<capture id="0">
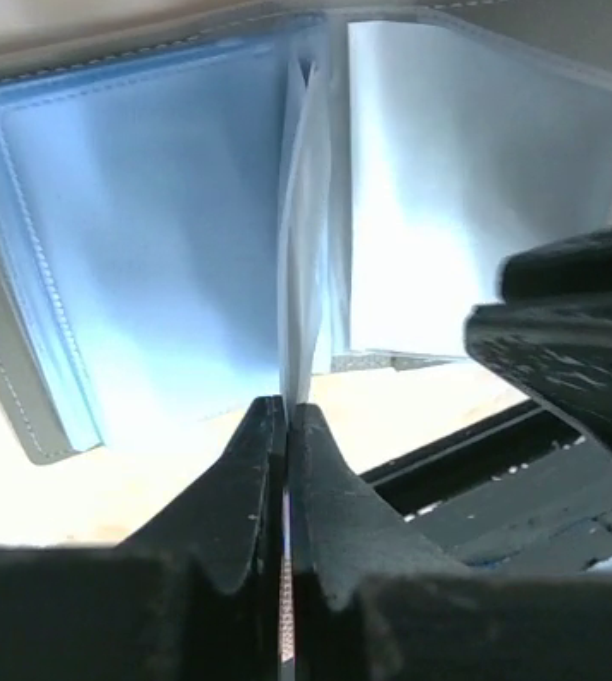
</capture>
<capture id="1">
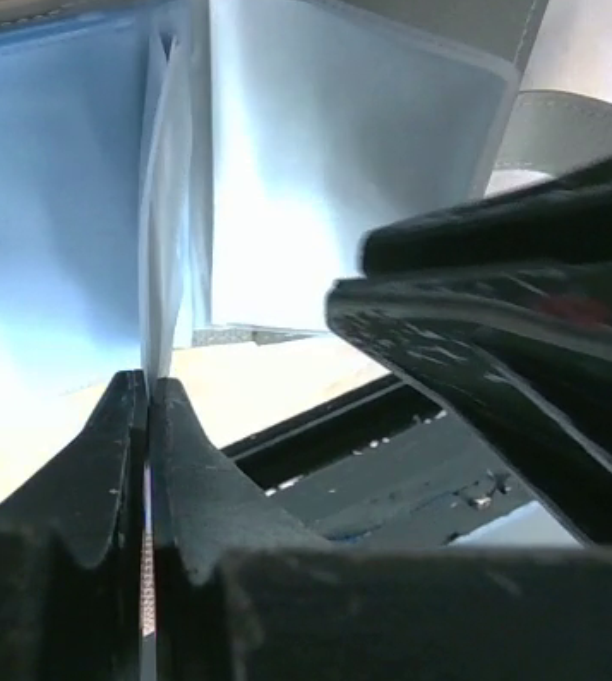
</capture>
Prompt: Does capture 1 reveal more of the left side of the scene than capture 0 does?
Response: no

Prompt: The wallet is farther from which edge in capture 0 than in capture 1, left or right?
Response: left

